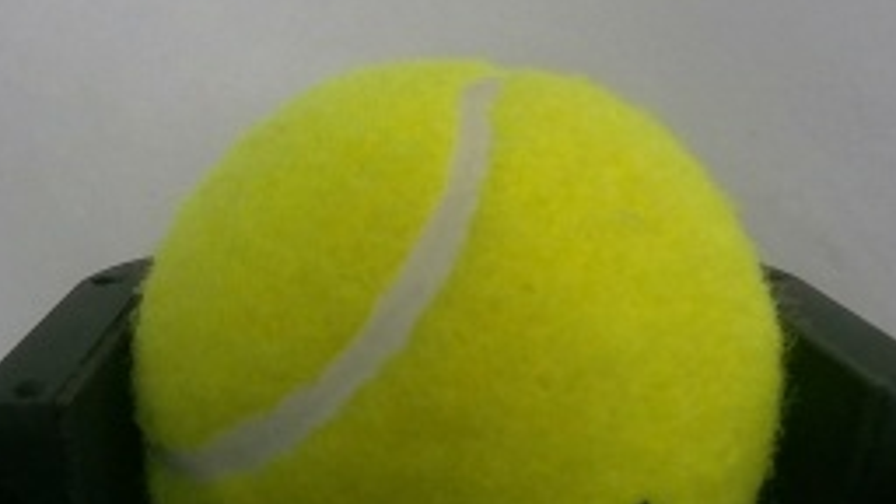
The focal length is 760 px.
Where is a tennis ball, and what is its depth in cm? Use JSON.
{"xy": [456, 330], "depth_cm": 6.4}
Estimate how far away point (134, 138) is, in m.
0.123
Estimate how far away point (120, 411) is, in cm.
8.3
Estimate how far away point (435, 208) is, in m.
0.065
